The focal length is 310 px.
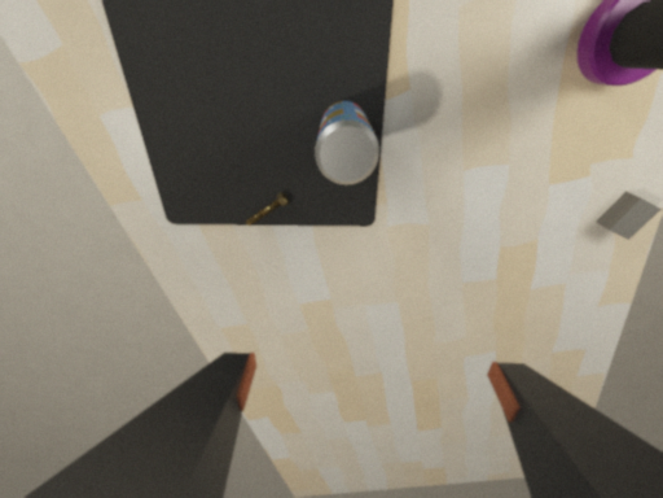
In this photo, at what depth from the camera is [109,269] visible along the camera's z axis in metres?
1.25

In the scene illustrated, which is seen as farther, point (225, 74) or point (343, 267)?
point (343, 267)

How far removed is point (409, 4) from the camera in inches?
12.42

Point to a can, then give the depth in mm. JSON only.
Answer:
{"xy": [346, 144], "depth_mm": 254}

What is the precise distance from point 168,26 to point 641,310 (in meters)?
1.85

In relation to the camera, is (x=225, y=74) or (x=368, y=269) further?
(x=368, y=269)

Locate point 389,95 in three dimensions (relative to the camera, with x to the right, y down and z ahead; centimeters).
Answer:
(6.6, -17.5, 35.8)

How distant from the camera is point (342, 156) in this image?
0.850ft

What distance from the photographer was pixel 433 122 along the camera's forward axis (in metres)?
0.37

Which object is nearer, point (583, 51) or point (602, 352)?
point (583, 51)

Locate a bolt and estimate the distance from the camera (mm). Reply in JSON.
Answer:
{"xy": [268, 209], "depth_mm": 419}

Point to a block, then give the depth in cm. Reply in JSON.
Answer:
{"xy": [628, 215], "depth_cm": 40.4}

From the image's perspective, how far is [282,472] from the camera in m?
0.82

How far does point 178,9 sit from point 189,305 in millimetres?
404

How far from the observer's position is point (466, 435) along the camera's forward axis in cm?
71.8

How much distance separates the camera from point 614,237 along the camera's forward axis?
0.45m

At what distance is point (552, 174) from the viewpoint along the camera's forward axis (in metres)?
0.40

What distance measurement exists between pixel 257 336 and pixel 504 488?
2.57m

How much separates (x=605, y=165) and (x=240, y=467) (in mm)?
2471

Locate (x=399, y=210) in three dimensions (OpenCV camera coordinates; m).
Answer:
(0.093, -0.052, 0.432)
